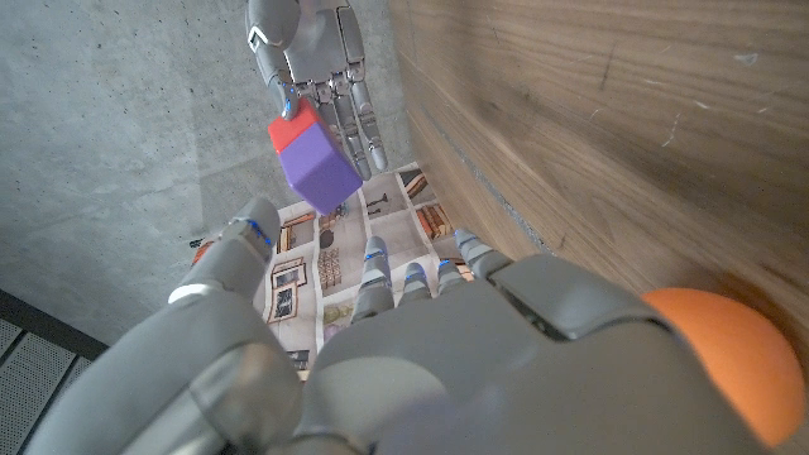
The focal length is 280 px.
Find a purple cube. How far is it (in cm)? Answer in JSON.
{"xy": [320, 169], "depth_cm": 19.2}
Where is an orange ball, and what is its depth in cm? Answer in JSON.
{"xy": [714, 357], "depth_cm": 13.0}
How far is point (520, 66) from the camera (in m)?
0.28
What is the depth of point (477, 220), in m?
0.55
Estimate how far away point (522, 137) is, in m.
0.32
